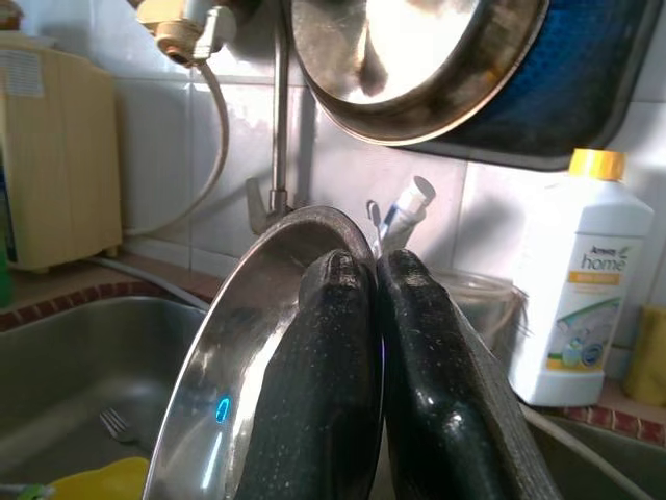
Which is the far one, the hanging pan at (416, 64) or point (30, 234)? point (30, 234)
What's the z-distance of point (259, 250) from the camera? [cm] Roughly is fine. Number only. 19
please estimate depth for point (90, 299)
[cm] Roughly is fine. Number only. 53
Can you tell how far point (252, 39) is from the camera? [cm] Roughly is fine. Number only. 53
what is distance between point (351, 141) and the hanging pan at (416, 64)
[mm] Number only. 146
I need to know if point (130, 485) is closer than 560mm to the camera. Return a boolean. true
